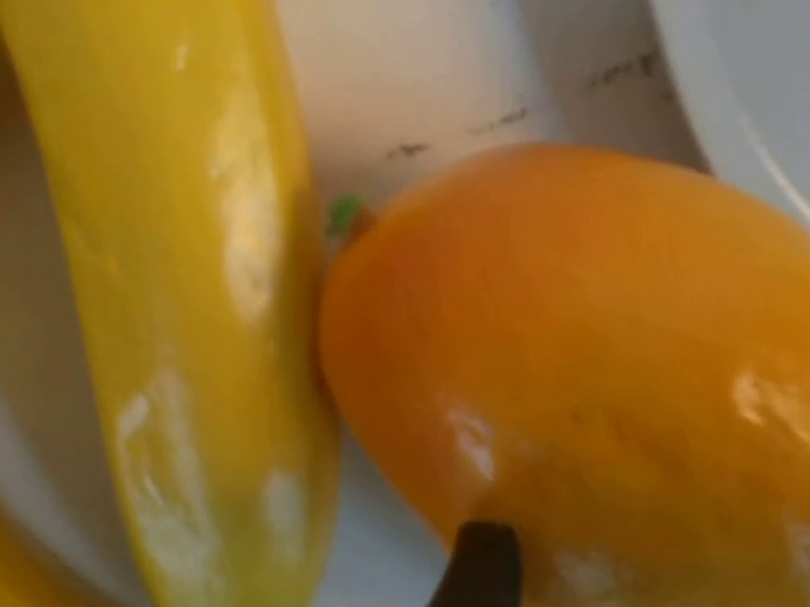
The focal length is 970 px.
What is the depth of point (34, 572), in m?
0.148
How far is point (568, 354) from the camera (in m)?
0.109
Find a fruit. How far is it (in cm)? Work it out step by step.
Location: (164, 118)
Edge pixels: (87, 348), (316, 289)
Size in pixels = sqrt((316 - 87)^2 + (348 - 289)^2) = 236 px
Real size: about 3.1 cm
Distance = focal length * real size / size in pixels = 970 * 3.1 / 236 = 12.7 cm
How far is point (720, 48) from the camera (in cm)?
16.3
